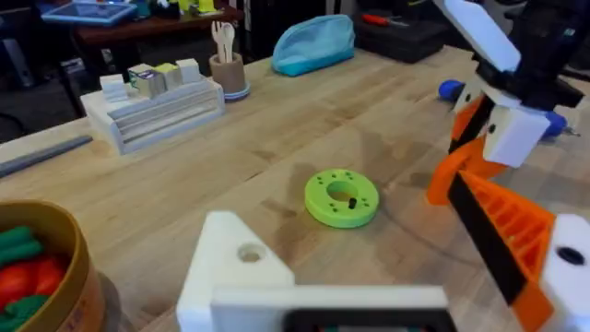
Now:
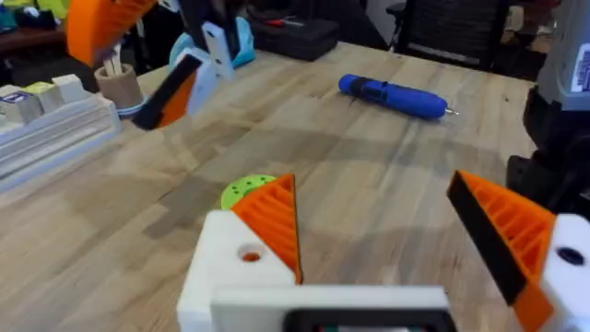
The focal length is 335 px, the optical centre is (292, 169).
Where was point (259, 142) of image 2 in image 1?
[348, 138]
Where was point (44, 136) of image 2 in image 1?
[164, 109]
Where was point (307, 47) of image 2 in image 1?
[409, 49]
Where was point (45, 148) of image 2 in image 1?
[163, 120]
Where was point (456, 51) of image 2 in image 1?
[587, 64]
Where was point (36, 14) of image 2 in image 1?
[166, 5]
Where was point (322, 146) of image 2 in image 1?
[412, 150]
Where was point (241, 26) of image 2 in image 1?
[344, 24]
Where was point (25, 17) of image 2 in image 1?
[157, 8]
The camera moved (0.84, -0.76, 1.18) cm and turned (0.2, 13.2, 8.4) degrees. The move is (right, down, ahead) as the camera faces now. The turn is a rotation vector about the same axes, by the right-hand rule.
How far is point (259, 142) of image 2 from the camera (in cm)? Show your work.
Match in image 1: (348, 138)
Lens distortion: small
With the camera's turn undone = (348, 138) rotated by (-0.2, -13.2, -8.4) degrees = (266, 137)
Parallax in x = 266 - 259 = 7 px, too small to triangulate
Depth by eye ~ 52.4 cm
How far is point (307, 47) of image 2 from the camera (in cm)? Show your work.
Match in image 1: (409, 49)
Lens distortion: small
With the camera's turn undone = (409, 49) rotated by (-0.2, -13.2, -8.4) degrees = (310, 46)
Parallax in x = 310 - 307 = 3 px, too small to triangulate
Depth by eye ~ 79.1 cm
